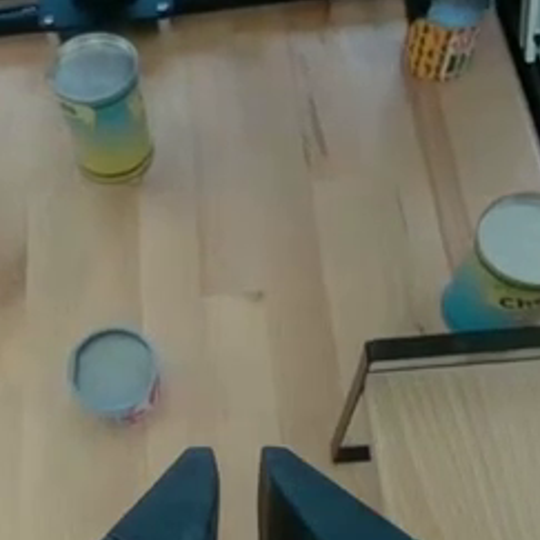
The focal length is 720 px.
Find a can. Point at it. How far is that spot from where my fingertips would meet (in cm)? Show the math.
Where the fingertips would meet: at (232, 479), depth ~ 11.0 cm
Can: at (94, 72), depth ~ 53.7 cm
Ahead = object depth - fingertip depth = 53.7 - 11.0 = 42.7 cm
Right of the fingertips ~ -6.4 cm
Down from the fingertips ~ -23.0 cm
Straight-line distance = sqrt(ahead**2 + right**2 + down**2) = sqrt(42.7**2 + (-6.4)**2 + (-23.0)**2) = 48.9 cm
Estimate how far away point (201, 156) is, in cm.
61.9
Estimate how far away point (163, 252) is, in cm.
58.3
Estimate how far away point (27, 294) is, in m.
0.579
